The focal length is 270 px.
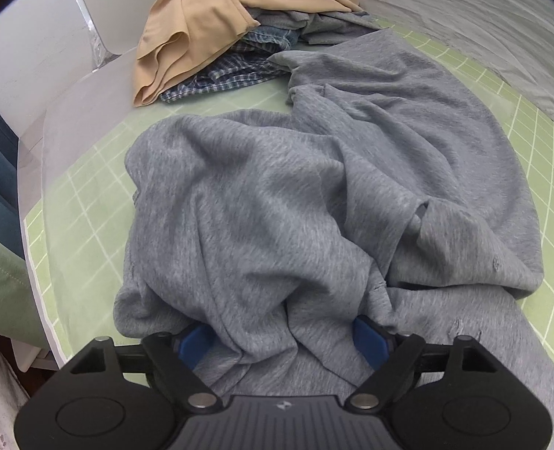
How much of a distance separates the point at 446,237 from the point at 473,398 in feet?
0.278

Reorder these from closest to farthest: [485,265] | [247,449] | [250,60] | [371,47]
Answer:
[247,449], [485,265], [371,47], [250,60]

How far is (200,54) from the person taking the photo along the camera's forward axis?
10.75 inches

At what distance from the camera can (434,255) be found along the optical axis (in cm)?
12.0

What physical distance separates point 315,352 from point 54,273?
24.1cm

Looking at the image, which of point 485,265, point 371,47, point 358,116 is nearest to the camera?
point 485,265

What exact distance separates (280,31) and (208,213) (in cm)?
29.7

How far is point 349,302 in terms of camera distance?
124 millimetres

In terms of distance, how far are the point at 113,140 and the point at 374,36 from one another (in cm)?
33.9

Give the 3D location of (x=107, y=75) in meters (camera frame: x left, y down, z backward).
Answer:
(0.325, -0.302, -0.400)

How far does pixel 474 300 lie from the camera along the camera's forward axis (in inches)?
4.96

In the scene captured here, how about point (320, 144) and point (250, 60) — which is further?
point (250, 60)

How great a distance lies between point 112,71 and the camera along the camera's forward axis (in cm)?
40.4

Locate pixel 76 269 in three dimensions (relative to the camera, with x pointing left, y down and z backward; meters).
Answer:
(0.176, 0.033, -0.193)

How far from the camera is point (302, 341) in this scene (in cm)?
13.1

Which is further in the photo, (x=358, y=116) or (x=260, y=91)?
(x=260, y=91)

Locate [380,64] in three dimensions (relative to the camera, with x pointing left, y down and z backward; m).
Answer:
(-0.115, -0.189, -0.261)

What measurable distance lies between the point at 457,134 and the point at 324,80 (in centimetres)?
14.1

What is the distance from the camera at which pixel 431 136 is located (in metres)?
0.205

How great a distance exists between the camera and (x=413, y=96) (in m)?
0.244

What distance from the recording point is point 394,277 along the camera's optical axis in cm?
13.6

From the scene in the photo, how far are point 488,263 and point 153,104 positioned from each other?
0.367 m
